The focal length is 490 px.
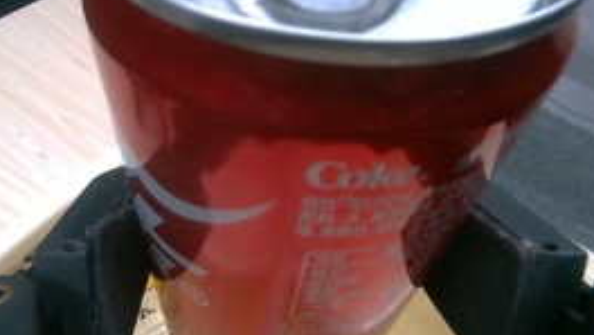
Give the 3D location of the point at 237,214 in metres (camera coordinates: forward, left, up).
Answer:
(0.061, 0.008, -0.006)

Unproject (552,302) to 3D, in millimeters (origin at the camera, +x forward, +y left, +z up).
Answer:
(75, -36, -19)

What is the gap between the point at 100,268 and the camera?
0.226 ft

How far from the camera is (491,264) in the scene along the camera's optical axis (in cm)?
8.1

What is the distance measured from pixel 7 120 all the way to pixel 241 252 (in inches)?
15.81

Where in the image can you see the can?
[325, 187]

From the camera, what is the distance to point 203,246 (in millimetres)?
69

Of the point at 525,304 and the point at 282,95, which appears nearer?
the point at 282,95

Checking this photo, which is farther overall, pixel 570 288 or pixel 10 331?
pixel 570 288

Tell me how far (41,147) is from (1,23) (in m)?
0.184

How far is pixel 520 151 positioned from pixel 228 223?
141.5cm

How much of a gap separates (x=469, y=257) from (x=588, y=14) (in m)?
2.066

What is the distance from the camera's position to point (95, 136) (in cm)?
38.9

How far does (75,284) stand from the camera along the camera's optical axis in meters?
0.065

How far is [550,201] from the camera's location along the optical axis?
1260 mm

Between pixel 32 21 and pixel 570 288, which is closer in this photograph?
pixel 570 288

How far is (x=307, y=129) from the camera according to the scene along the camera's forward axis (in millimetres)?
51

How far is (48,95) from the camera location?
41.0 centimetres
